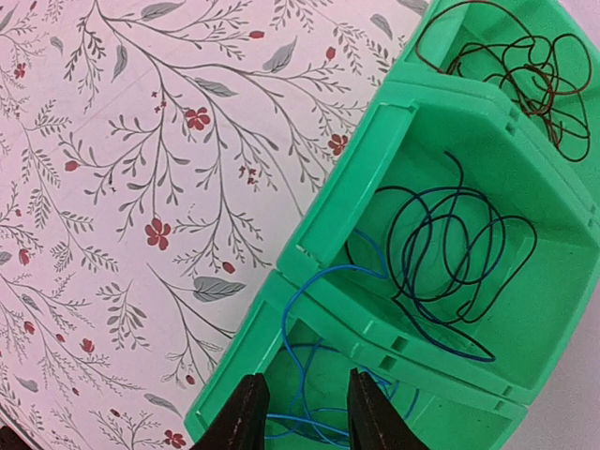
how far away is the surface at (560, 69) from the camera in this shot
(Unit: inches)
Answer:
6.6 inches.
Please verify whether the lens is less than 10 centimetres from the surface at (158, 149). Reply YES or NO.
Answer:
NO.
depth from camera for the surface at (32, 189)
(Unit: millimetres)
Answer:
170 millimetres.
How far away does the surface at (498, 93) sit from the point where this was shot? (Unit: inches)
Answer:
4.8 inches.
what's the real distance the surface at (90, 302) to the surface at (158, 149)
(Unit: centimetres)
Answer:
11.5 centimetres.
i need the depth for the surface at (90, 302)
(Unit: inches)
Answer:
7.2 inches.
